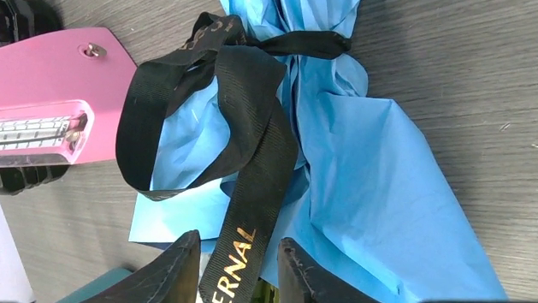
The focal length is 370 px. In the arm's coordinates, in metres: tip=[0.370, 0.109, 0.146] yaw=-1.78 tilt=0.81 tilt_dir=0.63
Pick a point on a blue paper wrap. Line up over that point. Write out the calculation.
Blue paper wrap: pixel (372, 214)
Where the gripper would land: (247, 232)
Offset right in the picture ≈ 0.035 m
Offset up in the picture ≈ 0.002 m
Picture right, in the arm's axes = (cos(yaw), sin(yaw)) = (cos(-1.78), sin(-1.78)) = (-0.208, -0.978)
Picture up, in the arm's axes = (-sin(yaw), cos(yaw)) = (0.978, -0.208)
Move = offset right × picture right + offset up × picture up = 0.035 × (-0.208, -0.978) + 0.002 × (0.978, -0.208) = (-0.005, -0.035) m
Target = tip + move = (0.370, 0.109) + (-0.005, -0.035) = (0.365, 0.074) m
Distance to move = √((-0.005)² + (-0.035)²) = 0.035 m
Lined up before moving (within 0.02 m)? 0.035 ≥ 0.02, so no
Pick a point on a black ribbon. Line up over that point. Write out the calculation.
Black ribbon: pixel (221, 53)
Where the gripper would land: (247, 232)
Offset right in the picture ≈ -0.018 m
Offset up in the picture ≈ 0.069 m
Picture right, in the arm's axes = (cos(yaw), sin(yaw)) = (cos(-1.78), sin(-1.78)) = (-0.208, -0.978)
Picture up, in the arm's axes = (-sin(yaw), cos(yaw)) = (0.978, -0.208)
Move = offset right × picture right + offset up × picture up = -0.018 × (-0.208, -0.978) + 0.069 × (0.978, -0.208) = (0.071, 0.003) m
Target = tip + move = (0.370, 0.109) + (0.071, 0.003) = (0.441, 0.112) m
Distance to move = √(0.071² + 0.003²) = 0.071 m
Lined up before moving (within 0.02 m)? 0.071 ≥ 0.02, so no
